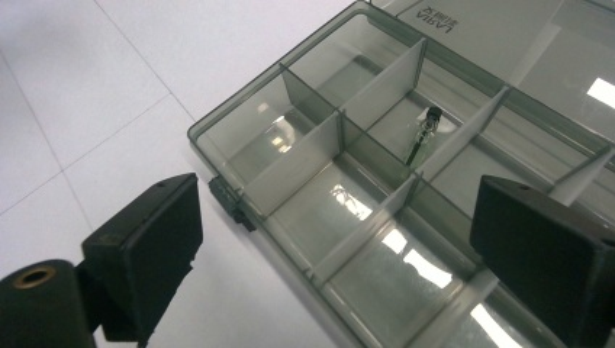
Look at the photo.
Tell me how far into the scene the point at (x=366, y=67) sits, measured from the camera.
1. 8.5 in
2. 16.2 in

1

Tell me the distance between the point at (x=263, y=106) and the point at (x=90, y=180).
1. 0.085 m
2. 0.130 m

2

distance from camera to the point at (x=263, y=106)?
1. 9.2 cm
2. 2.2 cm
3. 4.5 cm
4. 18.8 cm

4

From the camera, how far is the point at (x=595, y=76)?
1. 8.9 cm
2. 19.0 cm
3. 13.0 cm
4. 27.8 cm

2

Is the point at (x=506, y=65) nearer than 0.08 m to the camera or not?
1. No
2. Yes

1

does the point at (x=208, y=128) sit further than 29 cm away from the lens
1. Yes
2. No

2

